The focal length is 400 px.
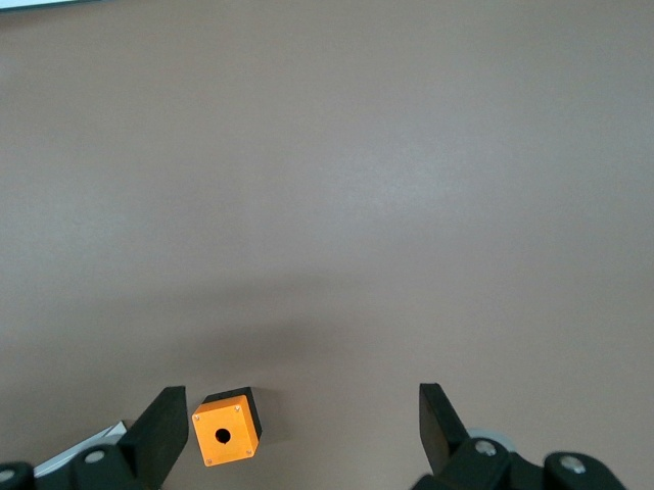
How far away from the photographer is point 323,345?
1.975ft

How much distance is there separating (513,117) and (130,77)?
567mm

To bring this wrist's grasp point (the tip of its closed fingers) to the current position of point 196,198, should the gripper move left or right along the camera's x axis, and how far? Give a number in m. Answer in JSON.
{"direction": "left", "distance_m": 0.188}

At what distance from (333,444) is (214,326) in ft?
0.858

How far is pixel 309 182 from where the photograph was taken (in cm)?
58.5

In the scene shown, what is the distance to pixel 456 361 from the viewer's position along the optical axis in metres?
0.596

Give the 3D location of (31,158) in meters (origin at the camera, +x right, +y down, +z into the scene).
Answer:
(-0.454, -0.134, 0.596)

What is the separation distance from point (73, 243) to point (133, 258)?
9.7cm

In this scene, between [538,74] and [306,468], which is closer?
[538,74]

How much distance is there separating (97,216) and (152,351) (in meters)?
0.224

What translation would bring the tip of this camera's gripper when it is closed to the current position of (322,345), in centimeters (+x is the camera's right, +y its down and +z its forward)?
(0.0, 9.1, 43.8)

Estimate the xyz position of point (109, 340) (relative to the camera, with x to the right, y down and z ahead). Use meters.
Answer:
(-0.343, 0.147, 0.612)

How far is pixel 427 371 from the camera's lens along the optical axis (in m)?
0.599

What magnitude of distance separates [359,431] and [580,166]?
51.6 centimetres

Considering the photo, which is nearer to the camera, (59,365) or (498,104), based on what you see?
(498,104)

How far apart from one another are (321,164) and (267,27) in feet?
0.704

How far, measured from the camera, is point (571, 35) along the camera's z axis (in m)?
0.558

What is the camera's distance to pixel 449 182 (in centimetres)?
57.9

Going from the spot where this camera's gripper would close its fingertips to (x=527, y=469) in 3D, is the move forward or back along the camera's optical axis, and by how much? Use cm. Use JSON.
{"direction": "back", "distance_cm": 6.1}

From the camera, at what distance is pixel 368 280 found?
59.3 centimetres

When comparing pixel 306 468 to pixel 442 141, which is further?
pixel 306 468

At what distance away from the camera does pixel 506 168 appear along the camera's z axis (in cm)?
57.4

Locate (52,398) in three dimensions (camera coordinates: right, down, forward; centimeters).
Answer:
(-43.9, 24.1, 62.1)

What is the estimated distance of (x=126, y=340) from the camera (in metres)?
0.611

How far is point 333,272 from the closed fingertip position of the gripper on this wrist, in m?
0.431
